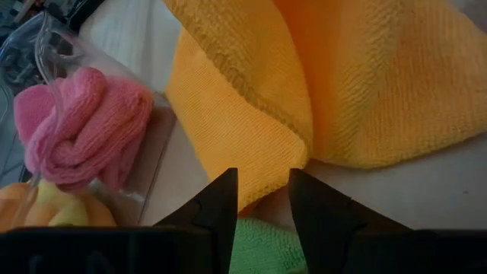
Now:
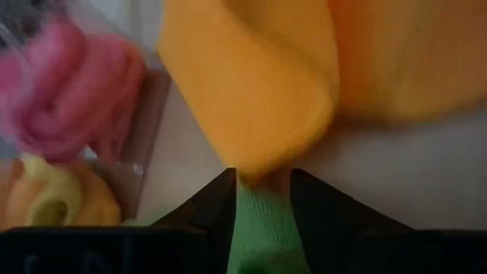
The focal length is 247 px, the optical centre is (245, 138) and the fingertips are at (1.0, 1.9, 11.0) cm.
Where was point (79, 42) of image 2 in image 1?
[101, 82]
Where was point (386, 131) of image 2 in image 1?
[351, 172]
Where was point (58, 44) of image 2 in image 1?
[85, 84]
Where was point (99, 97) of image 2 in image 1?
[114, 132]
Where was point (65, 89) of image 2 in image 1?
[87, 124]
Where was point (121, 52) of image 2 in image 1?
[135, 94]
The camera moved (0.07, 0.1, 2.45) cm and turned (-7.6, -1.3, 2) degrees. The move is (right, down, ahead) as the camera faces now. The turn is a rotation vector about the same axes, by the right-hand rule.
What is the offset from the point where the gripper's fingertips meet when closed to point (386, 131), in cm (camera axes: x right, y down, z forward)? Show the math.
Match in image 1: (351, 172)
Lens distortion: small
Corrected for the turn = (351, 172) rotated by (7.6, 1.3, -2) degrees = (357, 135)
Disparity in x = 357 − 386 = -29 px
Pixels from centre = 357 − 245 = 112 px
Depth = (focal length × move right − pixels from centre × move ahead) / disparity = (247 × 0.07 − 112 × 2.45) / (-29) = (17.29 − 274.4) / (-29) = -257.11 / (-29) = 8.9 cm
Right of the camera = (x − centre x) × depth / focal length = (386 − 245) × 8.9 / 247 = 5.1 cm
Down from the camera = (y − centre y) × depth / focal length = (131 − 138) × 8.9 / 247 = -0.3 cm
From the fingertips = (right, down, depth) − fingertips = (5.1, -0.3, 8.9) − (1.0, 1.9, 11.0) = (4.1, -2.2, -2.1) cm
Would the fingertips close on that exact spot? no
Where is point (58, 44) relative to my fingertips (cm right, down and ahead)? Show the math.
Match in image 1: (85, 84)
Lens distortion: small
Corrected for the turn = (85, 84) rotated by (7.6, 1.3, -2) degrees = (85, 55)
Disparity in x = 85 − 58 = 27 px
Pixels from centre = 85 − 245 = -160 px
Depth = (focal length × move right − pixels from centre × move ahead) / disparity = (247 × 0.07 − (-160) × 2.45) / 27 = (17.29 − (-392)) / 27 = 409.29 / 27 = 15.2 cm
Right of the camera ≈ -11.6 cm
Down from the camera ≈ -5.9 cm
From the fingertips = (right, down, depth) − fingertips = (-11.6, -5.9, 15.2) − (1.0, 1.9, 11.0) = (-12.6, -7.8, 4.2) cm
Would the fingertips close on that exact spot? no
